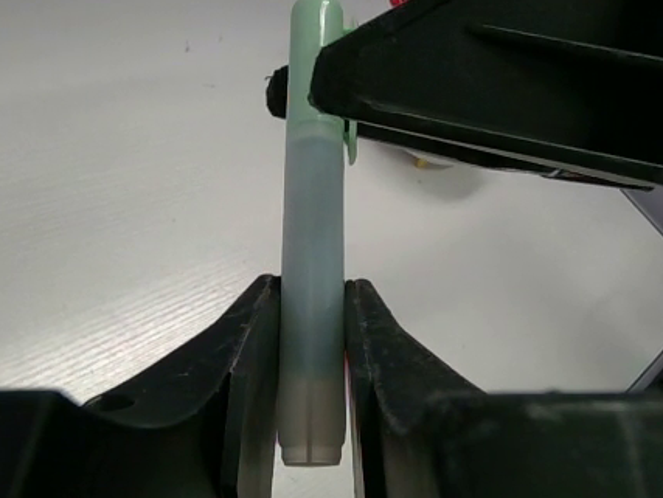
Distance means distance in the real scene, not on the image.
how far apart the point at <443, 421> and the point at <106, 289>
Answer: Taking depth into account, the point at <443, 421> and the point at <106, 289> are 16.5 inches apart.
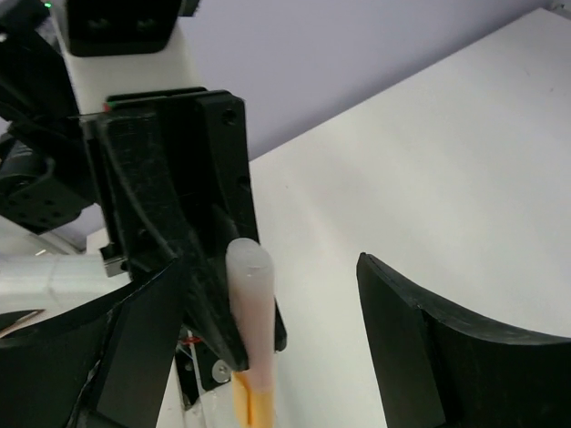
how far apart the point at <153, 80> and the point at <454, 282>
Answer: Taking depth into account, the point at <153, 80> and the point at <454, 282> are 15.9 inches apart.
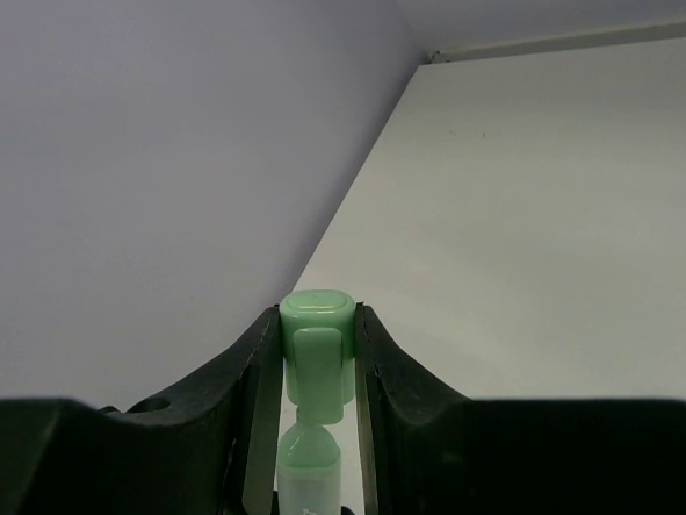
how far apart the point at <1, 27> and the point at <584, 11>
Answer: Taking depth into account, the point at <1, 27> and the point at <584, 11> are 25.3 inches apart.
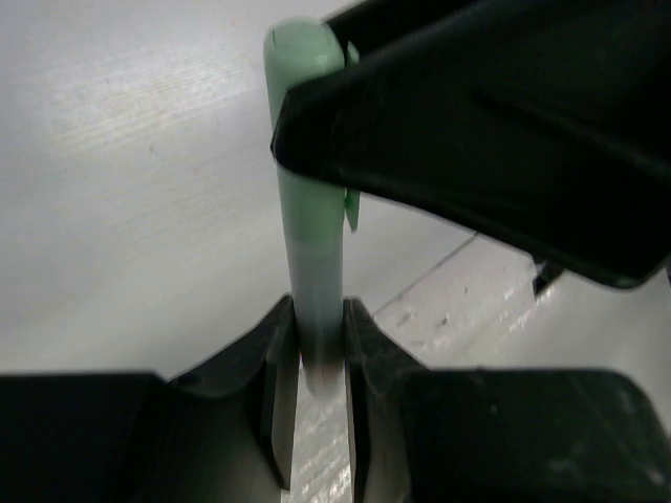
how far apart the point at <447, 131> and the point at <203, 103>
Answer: Taking depth into account, the point at <447, 131> and the point at <203, 103> are 10.3 inches apart.
